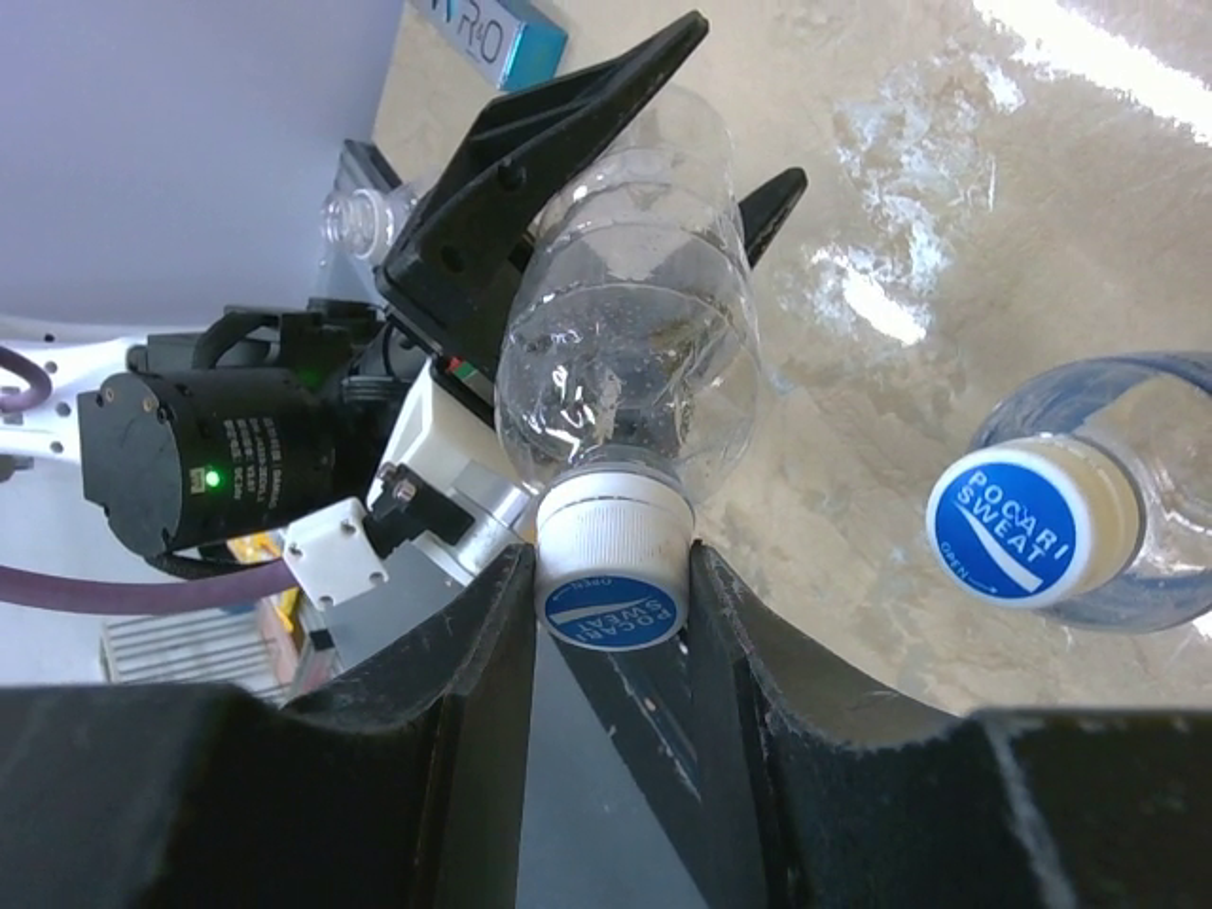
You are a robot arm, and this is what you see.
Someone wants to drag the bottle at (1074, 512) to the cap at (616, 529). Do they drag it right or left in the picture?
left
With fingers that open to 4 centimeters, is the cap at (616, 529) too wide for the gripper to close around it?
no
